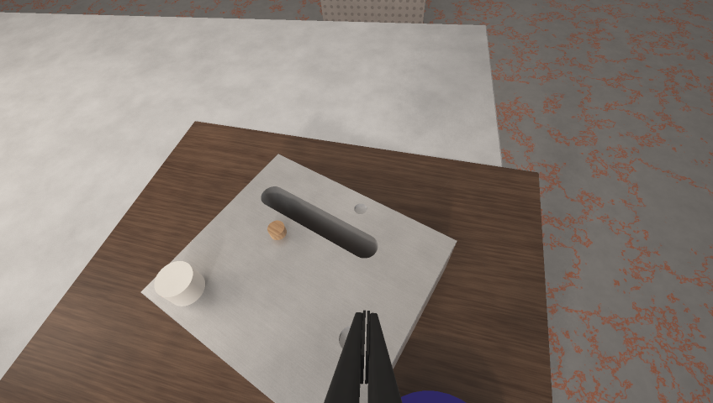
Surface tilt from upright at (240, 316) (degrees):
90
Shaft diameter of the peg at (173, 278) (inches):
1
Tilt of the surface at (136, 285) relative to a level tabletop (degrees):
0
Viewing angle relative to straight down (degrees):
34
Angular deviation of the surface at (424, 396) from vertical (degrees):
90
